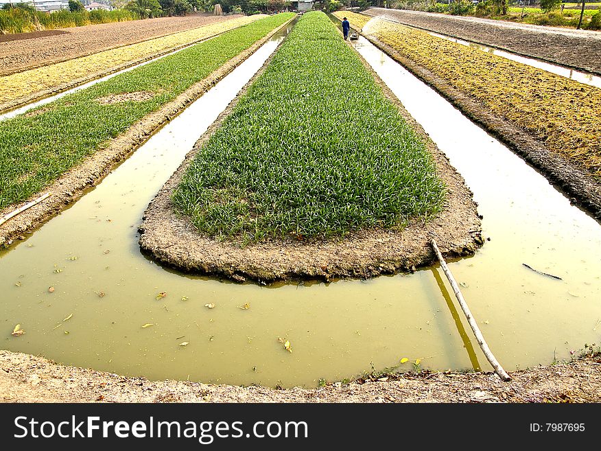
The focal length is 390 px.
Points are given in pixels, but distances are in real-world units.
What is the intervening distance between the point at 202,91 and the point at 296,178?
9215 millimetres

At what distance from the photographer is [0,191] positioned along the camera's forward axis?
248 inches

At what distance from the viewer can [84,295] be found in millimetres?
4430

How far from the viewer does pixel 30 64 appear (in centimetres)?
1888

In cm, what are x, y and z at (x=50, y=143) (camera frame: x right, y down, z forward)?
(-527, -173, 820)

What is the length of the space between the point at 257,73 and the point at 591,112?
11875 millimetres

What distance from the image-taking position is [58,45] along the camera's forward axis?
24.7m

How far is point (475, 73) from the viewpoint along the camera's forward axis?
1386 cm

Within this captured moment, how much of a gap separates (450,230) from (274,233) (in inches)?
92.4

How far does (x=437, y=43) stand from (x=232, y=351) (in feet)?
78.7

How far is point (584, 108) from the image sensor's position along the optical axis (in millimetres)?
9199

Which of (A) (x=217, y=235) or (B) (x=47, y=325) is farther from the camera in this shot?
(A) (x=217, y=235)

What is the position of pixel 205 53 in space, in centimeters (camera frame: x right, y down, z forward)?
(-497, -897, 2035)

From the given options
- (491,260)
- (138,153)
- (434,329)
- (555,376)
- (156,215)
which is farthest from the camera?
(138,153)

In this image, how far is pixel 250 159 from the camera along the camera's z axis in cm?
669

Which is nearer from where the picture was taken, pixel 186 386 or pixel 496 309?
pixel 186 386

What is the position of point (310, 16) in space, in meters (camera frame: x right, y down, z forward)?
(1.25, -26.25, 48.81)

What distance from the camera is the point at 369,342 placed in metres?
3.72

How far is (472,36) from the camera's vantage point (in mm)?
27214

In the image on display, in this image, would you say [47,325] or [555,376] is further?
[47,325]

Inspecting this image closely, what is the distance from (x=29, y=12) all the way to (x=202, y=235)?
41.7 m

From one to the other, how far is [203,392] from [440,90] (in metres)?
12.5

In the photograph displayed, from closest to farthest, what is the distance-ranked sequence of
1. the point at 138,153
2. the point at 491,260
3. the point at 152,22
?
the point at 491,260, the point at 138,153, the point at 152,22
